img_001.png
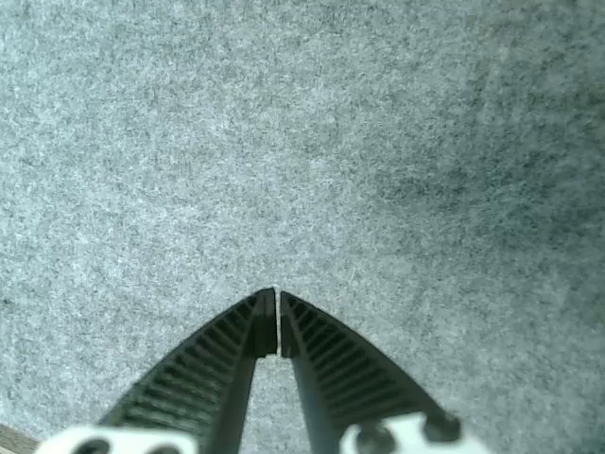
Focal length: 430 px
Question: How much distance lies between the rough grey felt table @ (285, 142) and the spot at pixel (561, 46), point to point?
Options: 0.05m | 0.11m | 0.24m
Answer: 0.11m

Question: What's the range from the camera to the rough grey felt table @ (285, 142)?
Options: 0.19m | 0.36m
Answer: 0.19m

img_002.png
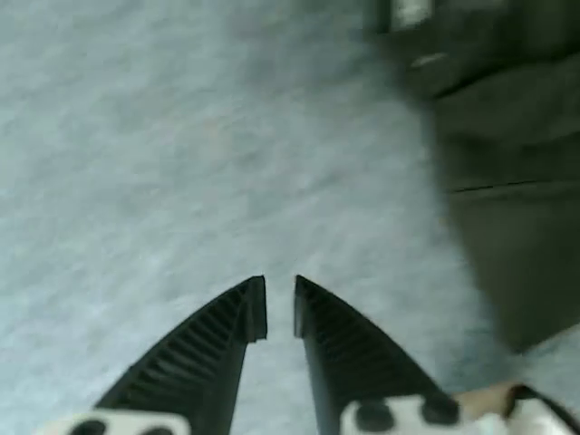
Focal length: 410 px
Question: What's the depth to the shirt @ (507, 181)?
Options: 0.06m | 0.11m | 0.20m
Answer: 0.20m

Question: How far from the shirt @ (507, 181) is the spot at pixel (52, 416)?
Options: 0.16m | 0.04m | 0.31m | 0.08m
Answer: 0.31m

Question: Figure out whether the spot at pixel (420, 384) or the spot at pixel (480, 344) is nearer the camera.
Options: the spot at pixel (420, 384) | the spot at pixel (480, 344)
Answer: the spot at pixel (420, 384)

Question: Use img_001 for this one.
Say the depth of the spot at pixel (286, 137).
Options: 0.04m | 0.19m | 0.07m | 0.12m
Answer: 0.19m

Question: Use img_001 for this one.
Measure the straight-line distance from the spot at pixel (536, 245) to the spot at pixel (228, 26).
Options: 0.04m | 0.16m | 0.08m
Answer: 0.16m

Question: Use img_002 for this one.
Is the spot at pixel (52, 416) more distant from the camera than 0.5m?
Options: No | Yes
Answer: No

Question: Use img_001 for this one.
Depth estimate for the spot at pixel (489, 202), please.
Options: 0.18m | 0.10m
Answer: 0.18m

